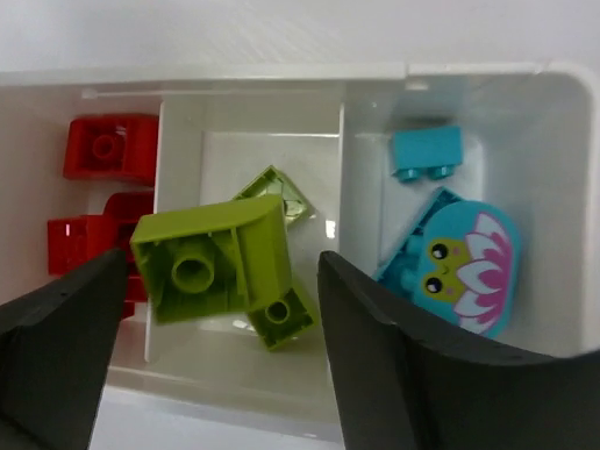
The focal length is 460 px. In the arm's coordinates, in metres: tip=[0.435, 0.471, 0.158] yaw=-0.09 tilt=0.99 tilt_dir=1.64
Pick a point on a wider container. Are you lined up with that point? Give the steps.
Wider container: at (322, 123)
Spot straight below the gripper: (222, 259)
Offset right in the picture ≈ 0.028 m
Offset up in the picture ≈ 0.069 m
Picture right, in the arm's axes = (cos(yaw), sin(yaw)) = (cos(-0.09), sin(-0.09)) = (0.996, -0.090)
Picture up, in the arm's axes = (-sin(yaw), cos(yaw)) = (0.090, 0.996)
Move = offset right · picture right + offset up · picture up = 0.028 · (0.996, -0.090) + 0.069 · (0.090, 0.996) = (0.034, 0.066) m
New position = tip + move = (0.435, 0.471) + (0.034, 0.066) = (0.469, 0.537) m
Distance to move = √(0.034² + 0.066²) = 0.074 m
Lined up (within 0.02 m)? 0.074 ≥ 0.02, so no
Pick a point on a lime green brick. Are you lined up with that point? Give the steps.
Lime green brick: at (291, 315)
Spot straight below the gripper: (222, 259)
Offset right in the picture ≈ 0.009 m
Offset up in the picture ≈ -0.032 m
Picture right, in the arm's axes = (cos(yaw), sin(yaw)) = (cos(-0.09), sin(-0.09)) = (0.996, -0.090)
Picture up, in the arm's axes = (-sin(yaw), cos(yaw)) = (0.090, 0.996)
Move = offset right · picture right + offset up · picture up = 0.009 · (0.996, -0.090) + (-0.032) · (0.090, 0.996) = (0.006, -0.033) m
New position = tip + move = (0.435, 0.471) + (0.006, -0.033) = (0.441, 0.438) m
Distance to move = √(0.006² + (-0.033)²) = 0.034 m
Lined up (within 0.02 m)? 0.034 ≥ 0.02, so no
